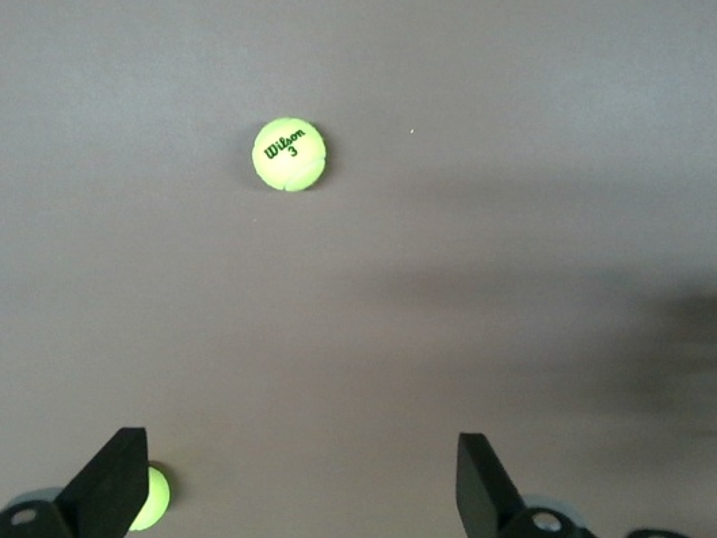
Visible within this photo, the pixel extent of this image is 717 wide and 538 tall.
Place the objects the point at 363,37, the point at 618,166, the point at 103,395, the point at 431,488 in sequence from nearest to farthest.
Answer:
the point at 363,37 → the point at 618,166 → the point at 103,395 → the point at 431,488

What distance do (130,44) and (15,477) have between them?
0.52m

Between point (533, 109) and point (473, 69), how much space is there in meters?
0.07

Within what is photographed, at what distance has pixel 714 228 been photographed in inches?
22.19

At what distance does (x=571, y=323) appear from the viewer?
0.58 m

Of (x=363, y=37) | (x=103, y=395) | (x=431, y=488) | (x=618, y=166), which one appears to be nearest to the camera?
(x=363, y=37)

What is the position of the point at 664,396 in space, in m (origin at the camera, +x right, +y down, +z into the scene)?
(0.348, 0.145, 0.609)

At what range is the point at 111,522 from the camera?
128 millimetres

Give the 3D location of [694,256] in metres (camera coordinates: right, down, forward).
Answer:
(0.358, -0.013, 0.570)

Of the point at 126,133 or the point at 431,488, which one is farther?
the point at 431,488

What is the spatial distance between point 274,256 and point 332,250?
6.2 cm

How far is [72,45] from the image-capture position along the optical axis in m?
0.50

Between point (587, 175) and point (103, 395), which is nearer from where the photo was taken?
point (587, 175)

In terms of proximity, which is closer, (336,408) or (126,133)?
(126,133)

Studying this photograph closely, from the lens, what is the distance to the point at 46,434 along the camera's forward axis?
59.8 cm

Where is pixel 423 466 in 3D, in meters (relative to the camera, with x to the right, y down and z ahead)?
(0.076, 0.232, 0.622)

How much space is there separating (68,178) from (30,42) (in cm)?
13.4

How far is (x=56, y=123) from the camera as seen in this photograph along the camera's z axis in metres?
0.52

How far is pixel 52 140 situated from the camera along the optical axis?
519 millimetres

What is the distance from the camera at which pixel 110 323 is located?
568 mm

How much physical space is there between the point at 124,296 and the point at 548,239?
45.9 centimetres

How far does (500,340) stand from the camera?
1.925 feet

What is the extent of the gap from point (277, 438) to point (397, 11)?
47.6cm
